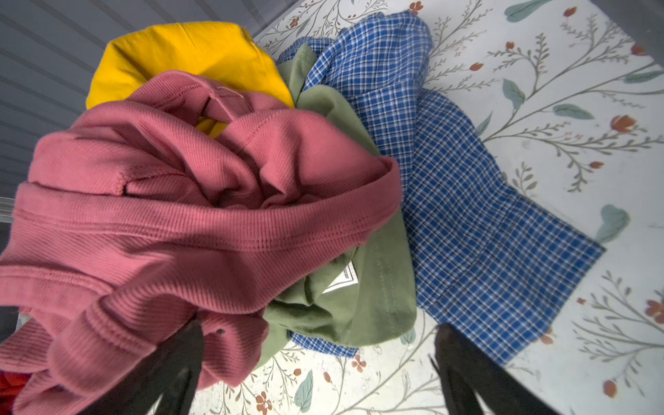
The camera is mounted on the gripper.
Operator: Report the depth value at the olive cloth seen at [381, 258]. Answer in mm. Just the number.
Robot: 161
Operator: Report the depth value at the white label seen at [343, 280]. Answer in mm. Just the number.
Robot: 186
Operator: Report the depth value at the surface at [325, 293]. Answer in mm. Just the number.
Robot: 192
Operator: Report the depth value at the surface at [580, 47]. Answer in mm. Just the number.
Robot: 177
